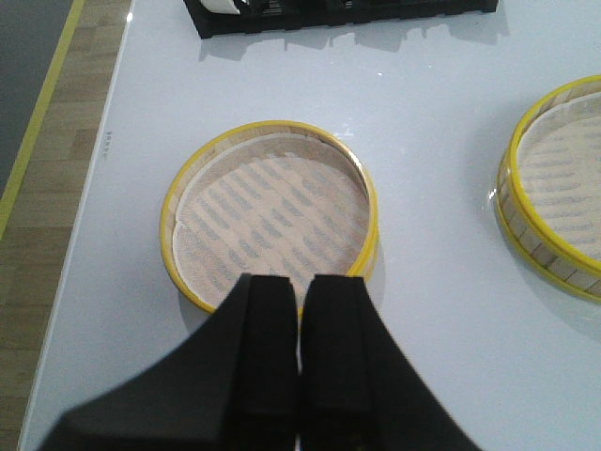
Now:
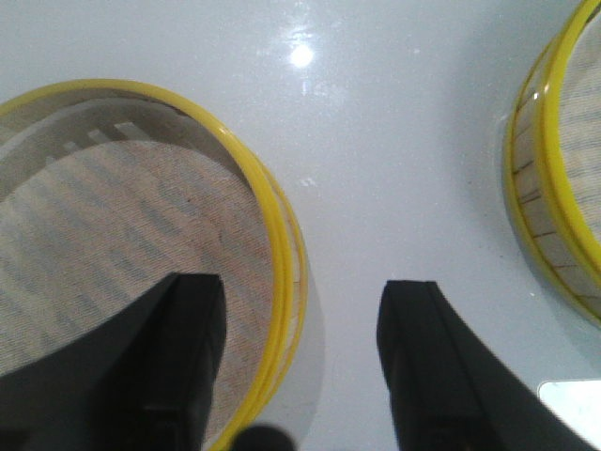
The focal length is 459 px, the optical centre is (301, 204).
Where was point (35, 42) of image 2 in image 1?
[232, 110]
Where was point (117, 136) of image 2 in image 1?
[281, 155]
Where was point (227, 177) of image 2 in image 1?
[342, 177]
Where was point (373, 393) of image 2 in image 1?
[412, 304]
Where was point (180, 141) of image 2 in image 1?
[317, 158]
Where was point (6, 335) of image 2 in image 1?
[208, 249]
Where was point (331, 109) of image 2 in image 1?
[397, 156]
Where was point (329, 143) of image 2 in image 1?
[395, 172]
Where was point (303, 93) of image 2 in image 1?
[382, 146]
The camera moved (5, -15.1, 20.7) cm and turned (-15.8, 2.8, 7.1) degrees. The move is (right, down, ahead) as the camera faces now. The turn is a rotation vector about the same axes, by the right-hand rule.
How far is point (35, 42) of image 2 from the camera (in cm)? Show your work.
In image 1: (232, 110)
Lens distortion: small
Corrected for the turn = (232, 110) rotated by (15.8, -2.8, -7.1) degrees = (180, -23)
Disparity in x = 180 − 35 = 145 px
Pixels from centre = 180 − 301 = -121 px
Depth = (focal length × move right − pixels from centre × move ahead) ÷ disparity = (459 × 5 − (-121) × 20.7) ÷ 145 = (2295 − (-2504.7)) ÷ 145 = 4799.7 ÷ 145 = 33.1 cm
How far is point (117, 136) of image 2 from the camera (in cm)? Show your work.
In image 1: (281, 155)
Lens distortion: small
Corrected for the turn = (281, 155) rotated by (15.8, -2.8, -7.1) degrees = (242, 24)
Disparity in x = 242 − 117 = 125 px
Pixels from centre = 242 − 301 = -59 px
Depth = (focal length × move right − pixels from centre × move ahead) ÷ disparity = (459 × 5 − (-59) × 20.7) ÷ 125 = (2295 − (-1221.3)) ÷ 125 = 3516.3 ÷ 125 = 28.1 cm
